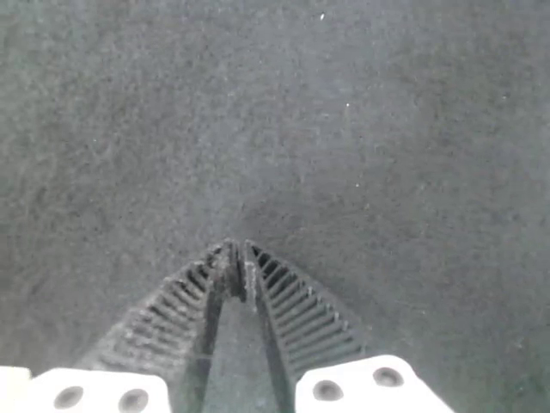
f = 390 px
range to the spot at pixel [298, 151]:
13 cm.
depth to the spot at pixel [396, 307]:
14 cm.
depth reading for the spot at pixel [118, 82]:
13 cm.
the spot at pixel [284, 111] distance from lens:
13 cm.
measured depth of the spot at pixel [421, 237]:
14 cm.
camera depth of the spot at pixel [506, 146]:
14 cm.
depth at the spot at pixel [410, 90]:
13 cm.
